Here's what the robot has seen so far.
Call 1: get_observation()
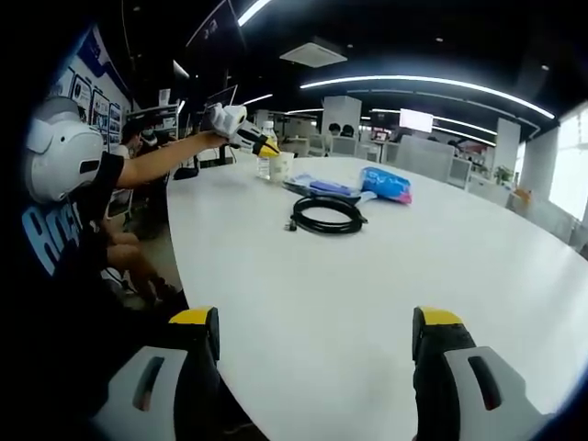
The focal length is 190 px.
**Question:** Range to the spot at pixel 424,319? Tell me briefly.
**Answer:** The camera is 81 mm from the spot at pixel 424,319.

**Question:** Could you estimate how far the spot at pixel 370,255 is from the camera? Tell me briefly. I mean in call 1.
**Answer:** 249 mm, roughly.

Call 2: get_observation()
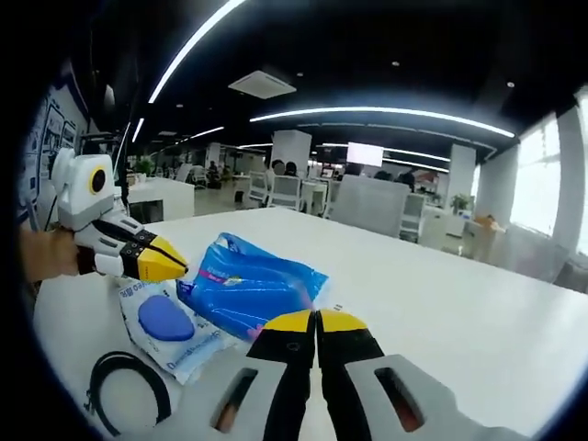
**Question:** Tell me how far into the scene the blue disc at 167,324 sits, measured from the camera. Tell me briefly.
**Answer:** Its depth is about 185 mm.

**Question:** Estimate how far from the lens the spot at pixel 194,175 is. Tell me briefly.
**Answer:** It's roughly 4469 mm from the lens.

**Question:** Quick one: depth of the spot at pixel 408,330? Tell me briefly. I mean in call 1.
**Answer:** That's 140 mm.

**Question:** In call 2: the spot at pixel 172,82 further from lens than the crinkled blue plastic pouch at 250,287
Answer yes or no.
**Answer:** yes

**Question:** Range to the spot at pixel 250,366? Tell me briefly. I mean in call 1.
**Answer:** About 108 mm.

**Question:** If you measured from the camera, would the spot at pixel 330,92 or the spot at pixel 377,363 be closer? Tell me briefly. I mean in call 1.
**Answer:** It looks like the spot at pixel 377,363 is nearer.

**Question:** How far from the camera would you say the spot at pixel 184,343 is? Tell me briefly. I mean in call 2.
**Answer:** 171 mm, roughly.

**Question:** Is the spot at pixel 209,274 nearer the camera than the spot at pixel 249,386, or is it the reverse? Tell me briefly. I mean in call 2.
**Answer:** The spot at pixel 249,386 is closer to the camera.

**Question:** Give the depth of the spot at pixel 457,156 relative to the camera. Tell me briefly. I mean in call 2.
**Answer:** Depth: 4098 mm.

